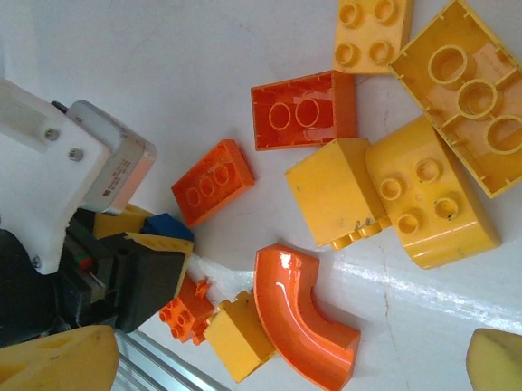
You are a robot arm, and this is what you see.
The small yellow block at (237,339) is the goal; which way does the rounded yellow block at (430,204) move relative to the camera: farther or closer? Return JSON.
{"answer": "farther"}
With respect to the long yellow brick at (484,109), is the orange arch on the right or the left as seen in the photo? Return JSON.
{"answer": "left"}
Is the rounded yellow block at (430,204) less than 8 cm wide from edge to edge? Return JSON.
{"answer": true}
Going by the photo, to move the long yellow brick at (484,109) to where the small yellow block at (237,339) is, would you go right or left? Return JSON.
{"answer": "left"}
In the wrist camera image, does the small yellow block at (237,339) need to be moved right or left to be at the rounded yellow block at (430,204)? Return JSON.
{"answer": "right"}
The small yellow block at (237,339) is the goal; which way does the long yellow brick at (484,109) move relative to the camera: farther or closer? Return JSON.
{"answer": "farther"}
